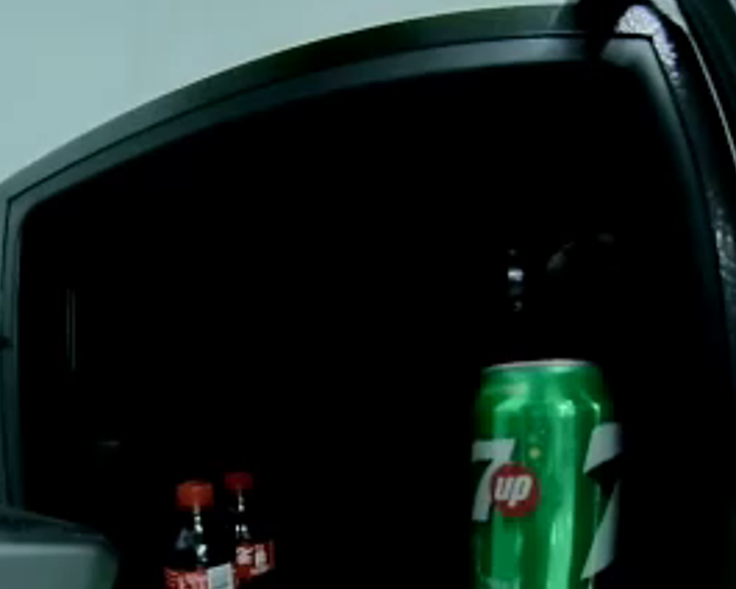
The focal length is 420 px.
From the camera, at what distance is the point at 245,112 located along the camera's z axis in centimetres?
18.0

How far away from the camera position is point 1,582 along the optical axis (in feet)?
0.27

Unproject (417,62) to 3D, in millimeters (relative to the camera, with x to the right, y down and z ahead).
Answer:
(21, -92, 167)

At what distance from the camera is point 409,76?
0.546 feet

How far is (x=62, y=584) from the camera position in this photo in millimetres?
101

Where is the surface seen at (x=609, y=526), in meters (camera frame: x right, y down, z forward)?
(0.093, 0.078, 0.131)

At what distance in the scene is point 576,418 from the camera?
14.1 centimetres

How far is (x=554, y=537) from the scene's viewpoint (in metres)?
0.13

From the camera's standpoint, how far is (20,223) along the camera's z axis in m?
0.20

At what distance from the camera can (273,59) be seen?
0.18 metres

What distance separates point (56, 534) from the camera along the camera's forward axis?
107 millimetres
